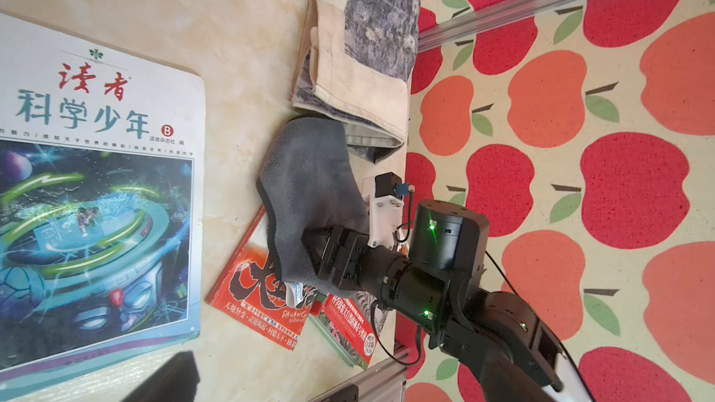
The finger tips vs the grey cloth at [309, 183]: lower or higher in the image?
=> lower
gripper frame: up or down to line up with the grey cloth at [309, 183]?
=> down
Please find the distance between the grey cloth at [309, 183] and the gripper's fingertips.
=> 32.7 centimetres
